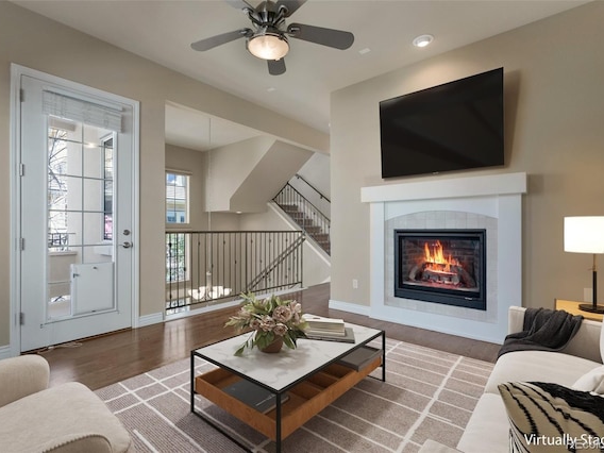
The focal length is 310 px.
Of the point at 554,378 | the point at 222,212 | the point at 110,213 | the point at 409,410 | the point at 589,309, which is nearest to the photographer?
the point at 554,378

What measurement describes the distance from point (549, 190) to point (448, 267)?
117 centimetres

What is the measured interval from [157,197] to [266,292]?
3.02 meters

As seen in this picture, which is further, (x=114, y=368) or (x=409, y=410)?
(x=114, y=368)

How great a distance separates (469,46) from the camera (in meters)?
3.31

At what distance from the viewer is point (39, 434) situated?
100cm

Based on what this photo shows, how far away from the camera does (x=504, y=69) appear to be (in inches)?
123

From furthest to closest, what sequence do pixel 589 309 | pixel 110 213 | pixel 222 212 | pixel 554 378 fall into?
pixel 222 212
pixel 110 213
pixel 589 309
pixel 554 378

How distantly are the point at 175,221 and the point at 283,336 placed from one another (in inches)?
254

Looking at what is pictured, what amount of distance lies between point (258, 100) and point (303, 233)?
111 inches

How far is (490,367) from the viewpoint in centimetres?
250

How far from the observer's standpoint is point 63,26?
9.50 feet

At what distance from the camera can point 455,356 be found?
273cm

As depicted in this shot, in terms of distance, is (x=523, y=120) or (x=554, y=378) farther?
(x=523, y=120)

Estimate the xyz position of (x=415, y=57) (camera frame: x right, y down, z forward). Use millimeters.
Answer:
(1267, -1894, 3544)

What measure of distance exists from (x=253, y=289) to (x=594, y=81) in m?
6.69

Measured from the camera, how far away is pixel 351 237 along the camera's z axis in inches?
166

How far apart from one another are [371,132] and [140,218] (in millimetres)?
2963

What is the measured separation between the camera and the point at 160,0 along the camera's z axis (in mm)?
2609

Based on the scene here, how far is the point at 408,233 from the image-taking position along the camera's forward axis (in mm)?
3708

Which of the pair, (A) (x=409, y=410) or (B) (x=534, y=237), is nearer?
(A) (x=409, y=410)

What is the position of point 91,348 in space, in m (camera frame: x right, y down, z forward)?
(-1.95, 1.13, 2.84)

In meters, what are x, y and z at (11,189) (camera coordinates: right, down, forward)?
(-2.47, -0.31, 2.59)
